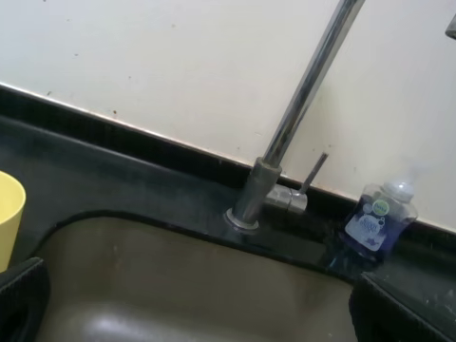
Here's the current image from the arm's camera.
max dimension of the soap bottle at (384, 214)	5.4 in
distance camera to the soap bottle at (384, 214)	17.2 in
